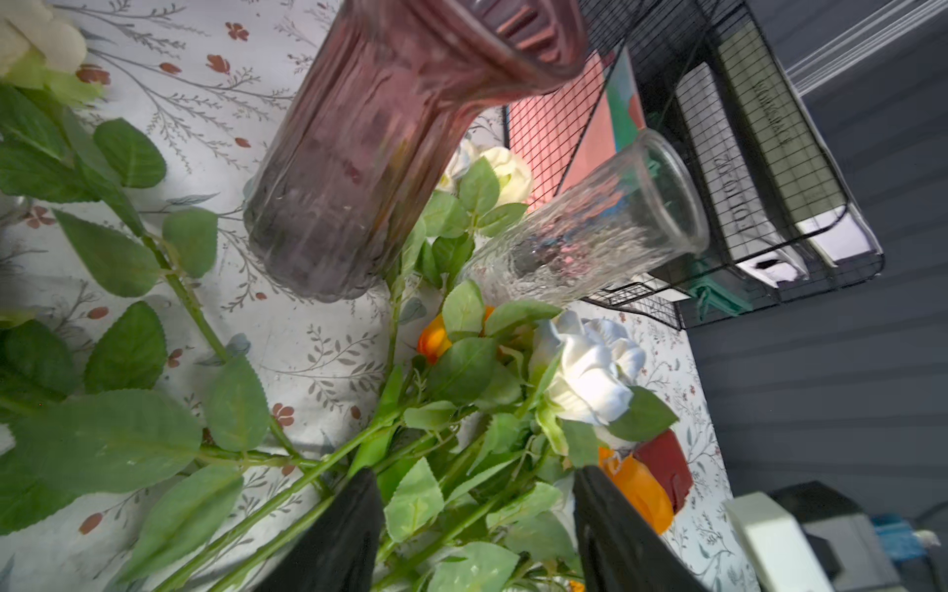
How far is the purple vase from the tool's pointing line, up or down, in the wrist camera image, in centimetres? Answer in JSON. Positive means down. -> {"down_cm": -10.3}
In a straight line, how far is the orange tulip seen at [627, 473] from the fingertips, in centimetres? Answer in JSON. -> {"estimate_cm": 29.5}
Euclidean distance, fingertips → the white rose seen at [590, 395], in centimetres? Answer in JSON. -> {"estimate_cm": 13.7}
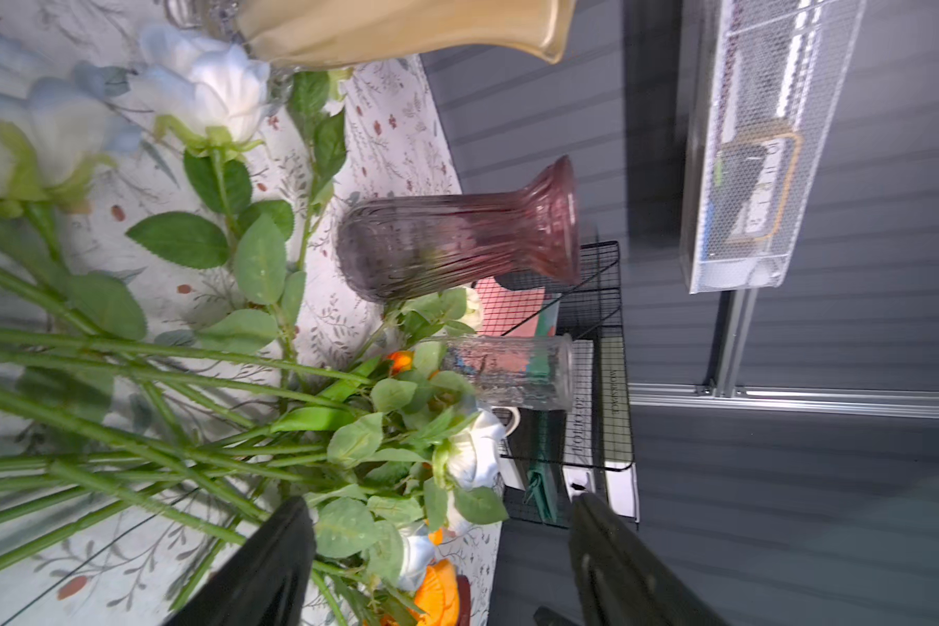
How far is the yellow vase seen at [297, 33] from the tool's pointing line, up or down, in the wrist camera image, in centimetres? Answer in JSON. Positive means down. -> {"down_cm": -13.3}
In a straight line, how far is the white rose seen at [200, 81] from the fingertips, in centimetres? Answer in JSON. -> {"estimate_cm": 22.8}
Euclidean distance, fingertips → the purple vase seen at [419, 244], in centimetres? Answer in JSON. -> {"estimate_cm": 24.3}
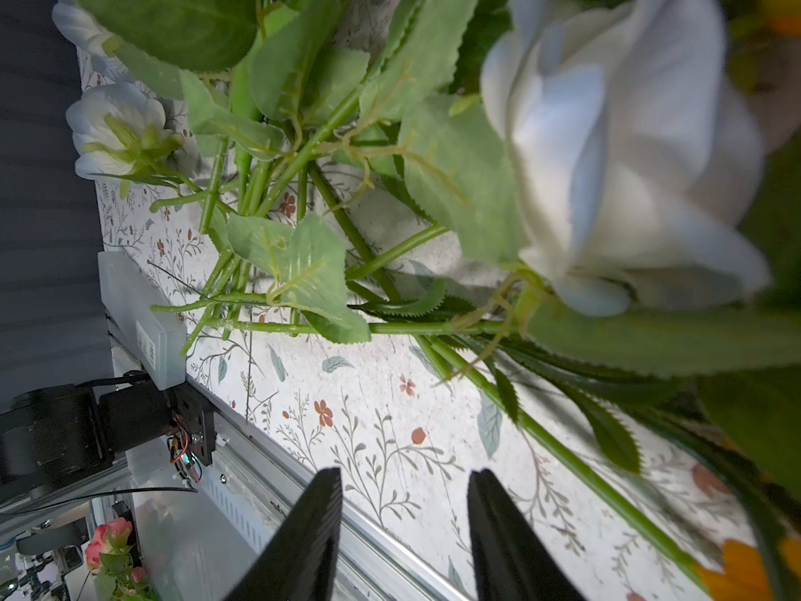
How far is the white rose seen at [617, 111] from the tool's pointing line, up or down, in the wrist camera image, in centimetres? Answer in JSON. Count down as positive. -> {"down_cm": -8.8}
